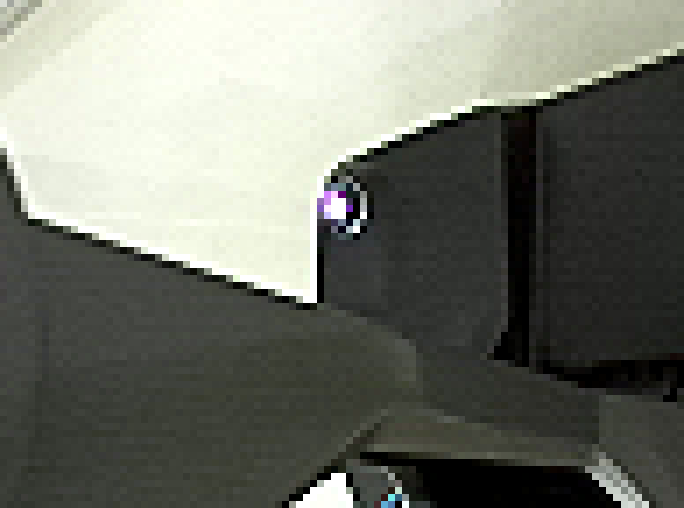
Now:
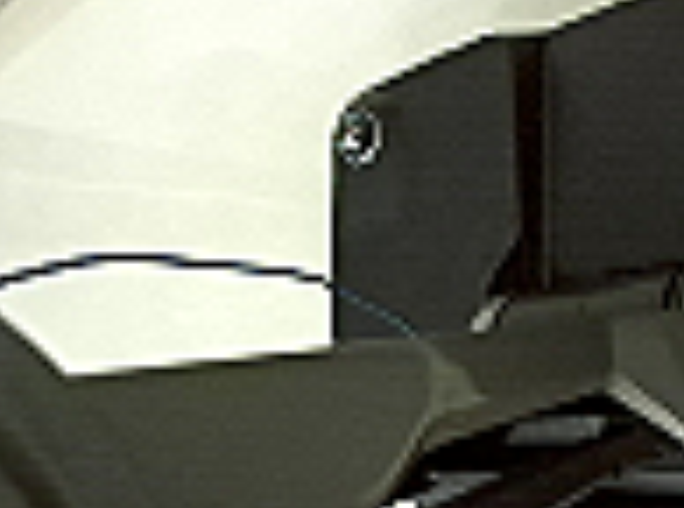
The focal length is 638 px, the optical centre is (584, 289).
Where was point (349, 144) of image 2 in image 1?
[333, 214]
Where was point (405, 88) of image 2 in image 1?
[391, 158]
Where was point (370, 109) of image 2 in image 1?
[355, 179]
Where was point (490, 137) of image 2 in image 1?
[479, 214]
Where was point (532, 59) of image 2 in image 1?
[524, 133]
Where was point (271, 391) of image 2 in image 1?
on the gripper
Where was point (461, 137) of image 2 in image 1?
[450, 212]
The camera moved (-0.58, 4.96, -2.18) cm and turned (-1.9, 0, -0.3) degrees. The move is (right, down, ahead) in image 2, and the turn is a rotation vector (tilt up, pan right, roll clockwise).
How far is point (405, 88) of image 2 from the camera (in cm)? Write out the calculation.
Same point in image 1: (391, 158)
Lens distortion: small
Corrected for the turn = (391, 158) rotated by (1.9, 0, 0.3) degrees = (390, 135)
Disparity in y = 135 - 88 = 47 px
Pixels from centre = 135 - 289 = -154 px
Depth = (focal length * move down - pixels from centre * move ahead) / disparity = (638 * 4.96 - (-154) * (-2.18)) / 47 = (3164.48 - 335.72) / 47 = 2828.76 / 47 = 60.2 cm
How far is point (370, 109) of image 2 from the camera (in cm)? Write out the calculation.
Same point in image 1: (355, 179)
Lens distortion: small
Corrected for the turn = (355, 179) rotated by (1.9, 0, 0.3) degrees = (354, 156)
Disparity in y = 156 - 109 = 47 px
Pixels from centre = 156 - 289 = -133 px
Depth = (focal length * move down - pixels from centre * move ahead) / disparity = (638 * 4.96 - (-133) * (-2.18)) / 47 = (3164.48 - 289.94) / 47 = 2874.54 / 47 = 61.2 cm
